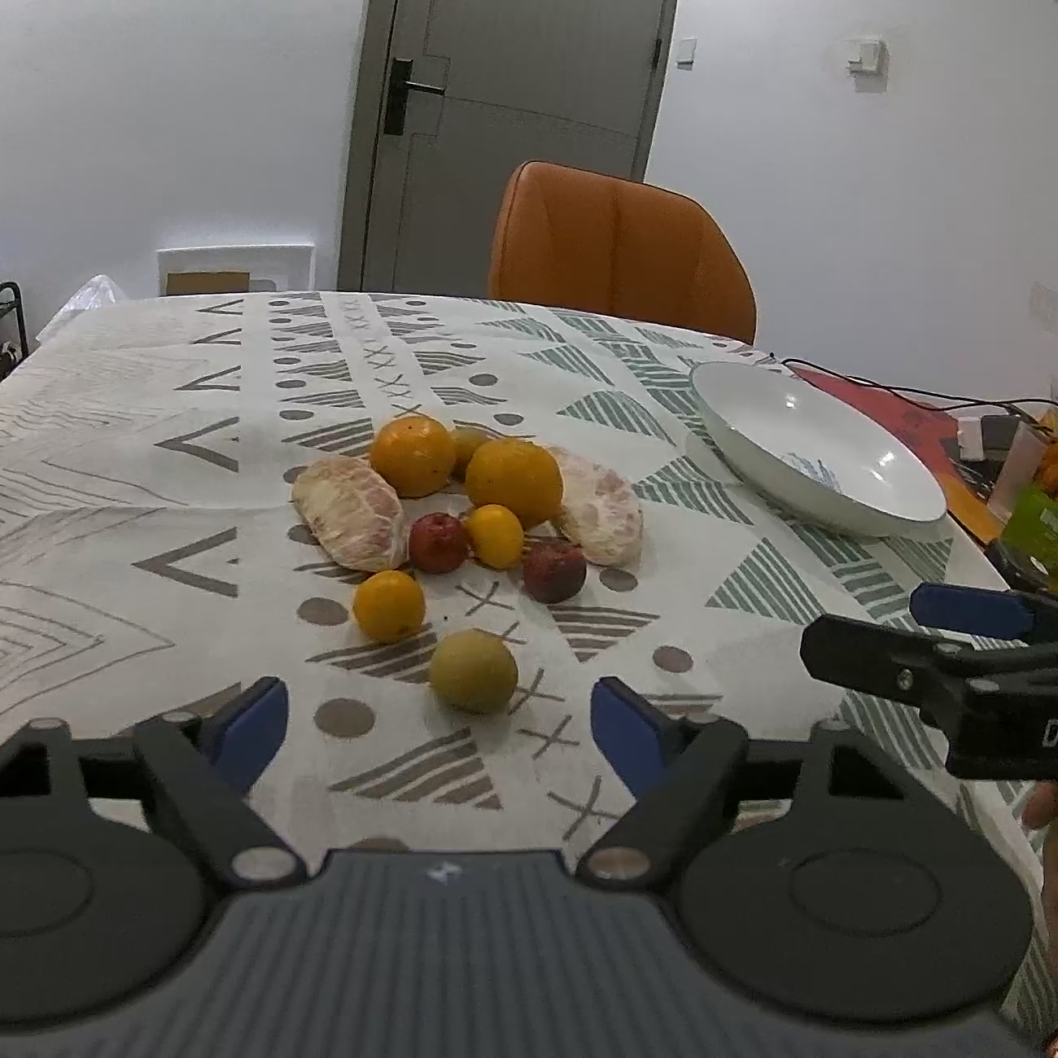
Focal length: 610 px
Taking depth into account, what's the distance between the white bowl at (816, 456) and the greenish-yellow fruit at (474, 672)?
roughly 361 mm
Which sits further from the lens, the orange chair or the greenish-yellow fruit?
the orange chair
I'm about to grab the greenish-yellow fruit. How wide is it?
roughly 29 mm
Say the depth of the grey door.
roughly 1453 mm
